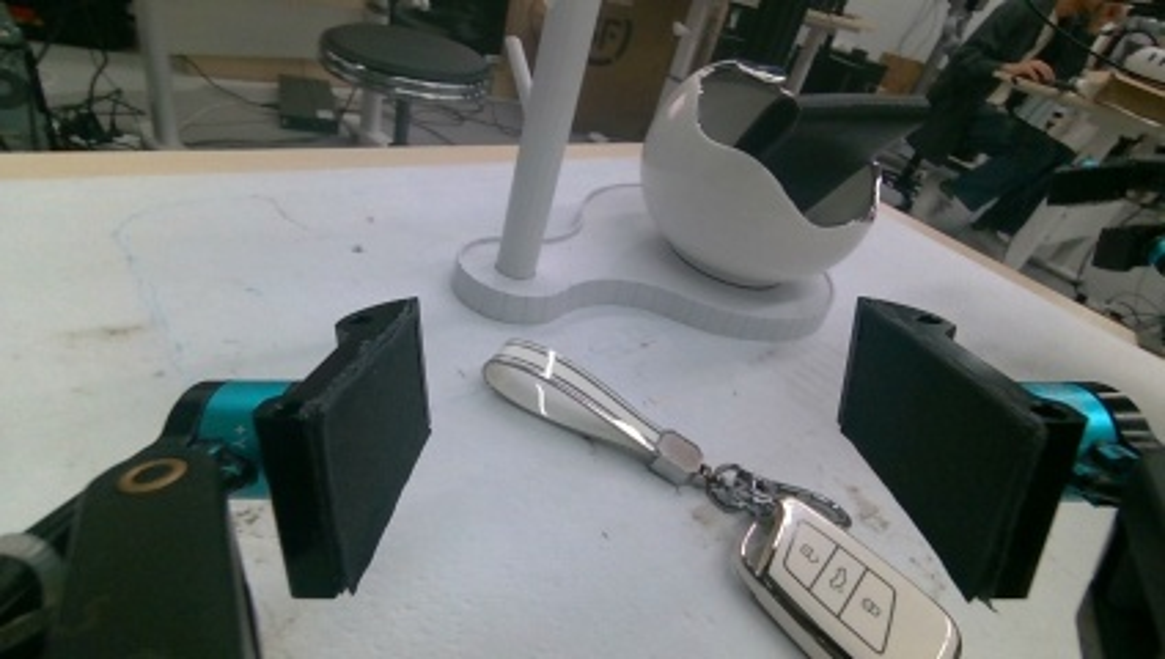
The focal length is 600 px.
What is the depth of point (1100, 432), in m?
0.074
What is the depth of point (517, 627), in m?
0.161
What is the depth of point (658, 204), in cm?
32.2
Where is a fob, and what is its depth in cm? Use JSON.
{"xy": [847, 608], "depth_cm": 17.4}
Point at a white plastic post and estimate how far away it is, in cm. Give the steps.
Location: (539, 163)
Edges: (522, 131), (567, 142)
Size in pixels = √((567 − 522)² + (142 − 131)²) = 46 px
True size ≈ 2.0 cm
Depth = focal length × true size / size in pixels = 600 × 2.0 / 46 = 26.1 cm
